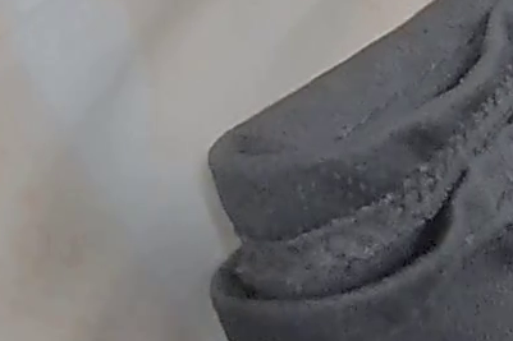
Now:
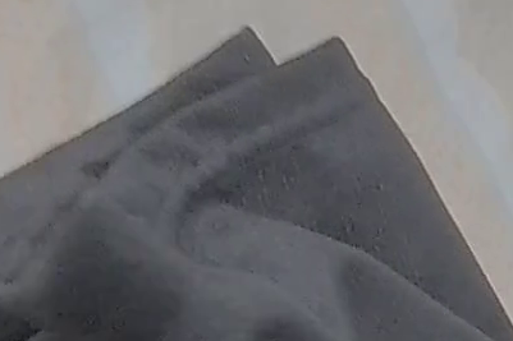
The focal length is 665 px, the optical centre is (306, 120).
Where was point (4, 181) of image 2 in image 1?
out of view
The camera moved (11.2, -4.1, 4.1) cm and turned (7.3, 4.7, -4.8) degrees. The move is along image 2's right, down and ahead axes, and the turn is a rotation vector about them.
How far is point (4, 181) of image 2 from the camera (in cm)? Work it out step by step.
In image 1: out of view, so can't triangulate
Estimated depth ≈ 11.1 cm
